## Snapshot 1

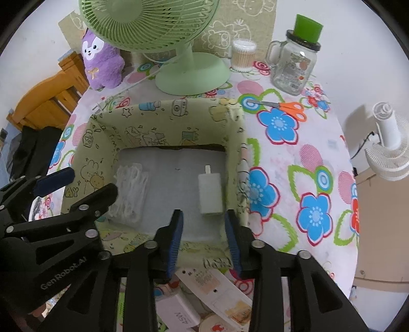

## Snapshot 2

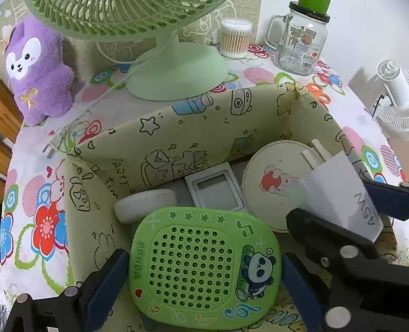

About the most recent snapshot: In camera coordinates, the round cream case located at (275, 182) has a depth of 14.7 centimetres.
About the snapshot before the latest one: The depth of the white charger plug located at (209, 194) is 17.3 centimetres.
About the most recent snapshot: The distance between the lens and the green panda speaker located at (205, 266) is 9.8 centimetres.
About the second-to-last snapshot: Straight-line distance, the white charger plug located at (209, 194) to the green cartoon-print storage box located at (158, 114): 10.7 centimetres.
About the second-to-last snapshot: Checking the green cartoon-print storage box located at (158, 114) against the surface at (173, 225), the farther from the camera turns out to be the green cartoon-print storage box located at (158, 114).
